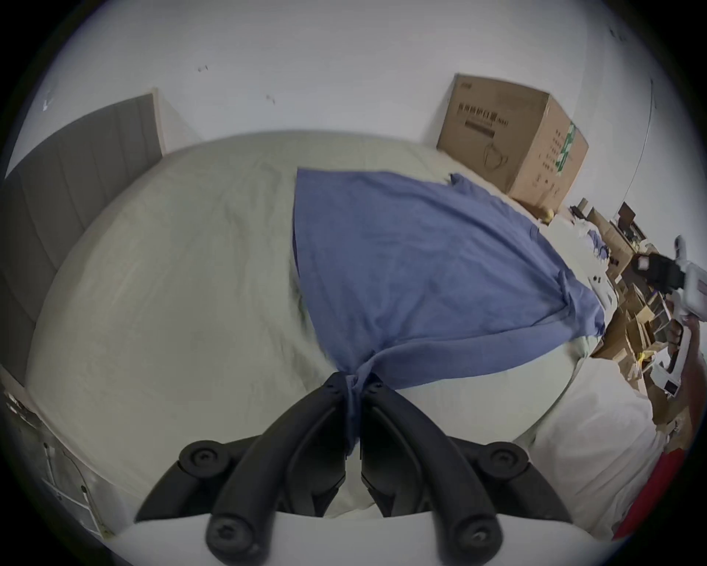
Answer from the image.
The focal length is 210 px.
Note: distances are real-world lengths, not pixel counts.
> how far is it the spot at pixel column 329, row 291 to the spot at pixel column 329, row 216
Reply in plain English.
Roughly 0.14 m in a straight line.
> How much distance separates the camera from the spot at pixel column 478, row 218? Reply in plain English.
It's about 0.35 m away.
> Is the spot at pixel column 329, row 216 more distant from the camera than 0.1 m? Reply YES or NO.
YES
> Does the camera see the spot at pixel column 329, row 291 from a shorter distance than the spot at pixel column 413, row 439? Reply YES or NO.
NO
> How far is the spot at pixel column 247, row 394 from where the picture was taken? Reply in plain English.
I'd estimate 0.14 m.
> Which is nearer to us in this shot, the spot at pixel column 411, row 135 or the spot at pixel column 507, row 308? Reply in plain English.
The spot at pixel column 507, row 308 is closer to the camera.
